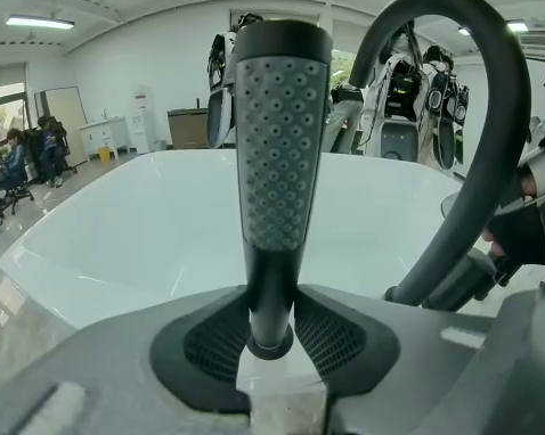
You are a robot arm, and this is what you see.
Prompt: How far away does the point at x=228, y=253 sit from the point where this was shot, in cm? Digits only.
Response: 77.6

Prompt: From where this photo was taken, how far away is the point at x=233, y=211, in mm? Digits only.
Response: 772

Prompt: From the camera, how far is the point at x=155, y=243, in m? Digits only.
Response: 0.609

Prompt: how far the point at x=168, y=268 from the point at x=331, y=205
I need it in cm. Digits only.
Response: 75.4

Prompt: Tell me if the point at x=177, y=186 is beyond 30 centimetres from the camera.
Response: Yes

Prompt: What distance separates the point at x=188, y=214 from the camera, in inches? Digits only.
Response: 29.8

